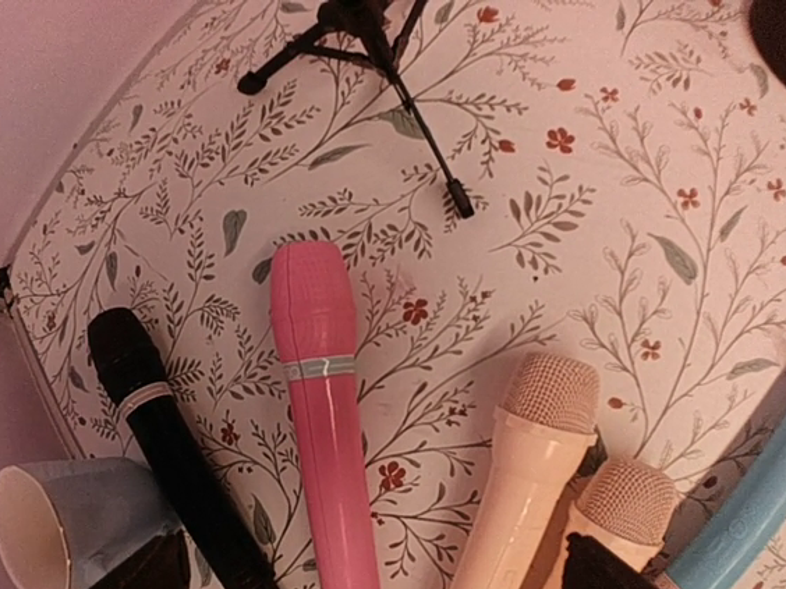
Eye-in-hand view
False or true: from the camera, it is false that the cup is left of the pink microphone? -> false
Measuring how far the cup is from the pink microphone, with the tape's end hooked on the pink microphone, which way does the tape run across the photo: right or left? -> left
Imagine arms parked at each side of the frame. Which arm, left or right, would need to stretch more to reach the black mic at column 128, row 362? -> right
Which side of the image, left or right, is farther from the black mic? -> right
